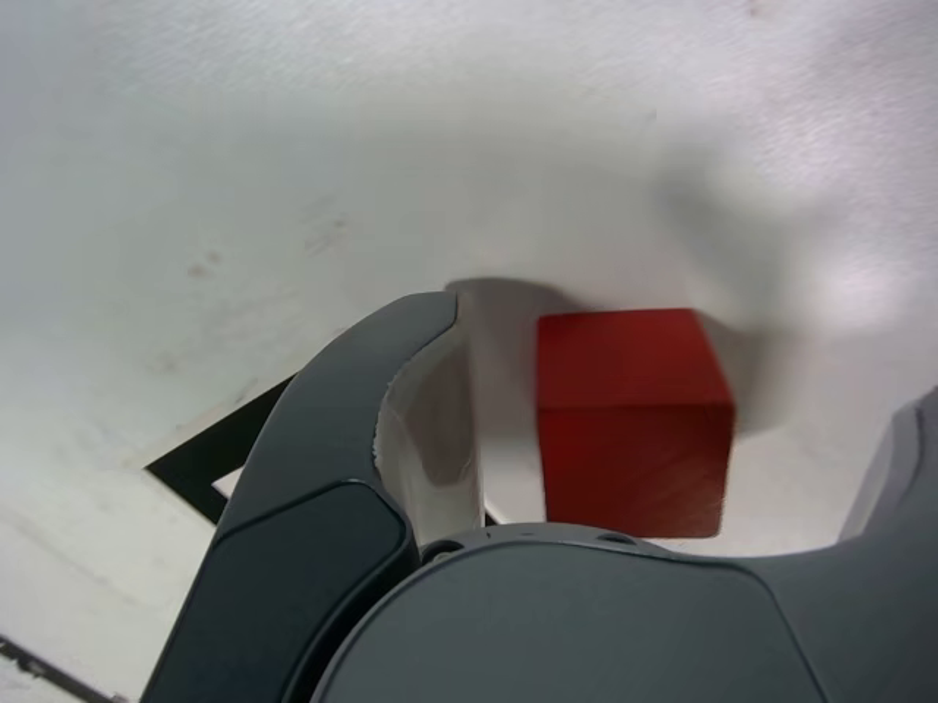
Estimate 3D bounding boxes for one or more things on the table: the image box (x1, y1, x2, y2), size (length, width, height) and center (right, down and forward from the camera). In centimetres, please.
- red cube: [536, 309, 734, 538]; [3.8, 3.8, 4.3]; [3.8, 1.5, 13.9] cm

